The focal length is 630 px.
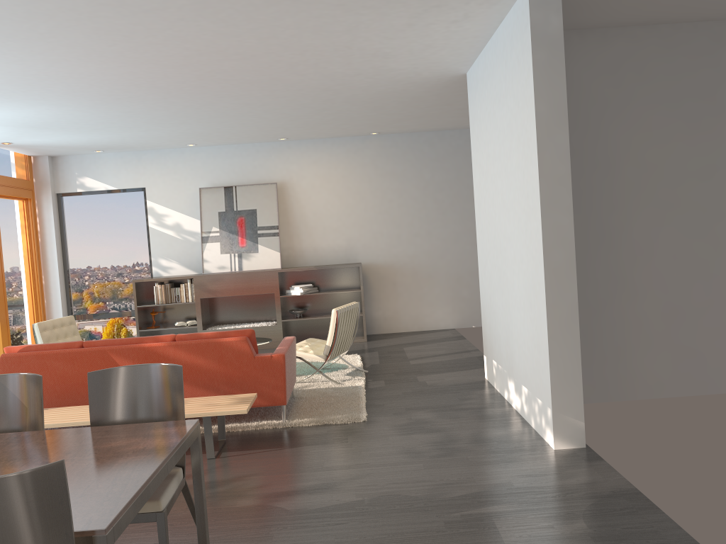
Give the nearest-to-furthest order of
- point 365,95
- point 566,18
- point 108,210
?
point 566,18, point 365,95, point 108,210

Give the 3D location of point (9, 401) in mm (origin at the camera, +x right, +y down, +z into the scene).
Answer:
(-1818, 694, 3235)

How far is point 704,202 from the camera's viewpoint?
531cm

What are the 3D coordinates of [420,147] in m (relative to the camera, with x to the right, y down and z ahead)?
(0.91, -1.87, 9.91)

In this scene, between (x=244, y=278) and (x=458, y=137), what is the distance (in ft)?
13.1

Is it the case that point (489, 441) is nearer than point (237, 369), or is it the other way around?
point (489, 441)

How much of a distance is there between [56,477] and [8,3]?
3.36m

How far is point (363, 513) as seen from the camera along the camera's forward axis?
139 inches

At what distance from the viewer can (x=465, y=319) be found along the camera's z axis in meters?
10.0

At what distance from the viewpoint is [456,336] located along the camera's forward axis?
30.5 ft

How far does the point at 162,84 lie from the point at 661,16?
175 inches

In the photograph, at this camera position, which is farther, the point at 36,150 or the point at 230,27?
the point at 36,150

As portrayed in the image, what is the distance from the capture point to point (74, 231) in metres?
9.95

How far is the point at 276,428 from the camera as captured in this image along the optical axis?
5257 mm

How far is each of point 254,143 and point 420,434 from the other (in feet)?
20.8

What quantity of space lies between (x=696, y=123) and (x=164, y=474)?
16.3 feet

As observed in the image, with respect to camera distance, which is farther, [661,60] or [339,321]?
[339,321]

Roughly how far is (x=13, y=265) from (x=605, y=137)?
8.14 m

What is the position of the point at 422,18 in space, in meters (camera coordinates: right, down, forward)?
(0.44, -1.85, 4.68)

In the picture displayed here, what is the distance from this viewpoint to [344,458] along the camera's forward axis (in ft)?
14.5

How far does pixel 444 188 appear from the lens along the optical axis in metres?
9.94

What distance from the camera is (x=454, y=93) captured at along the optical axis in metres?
7.29

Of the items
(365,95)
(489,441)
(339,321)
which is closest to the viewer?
(489,441)
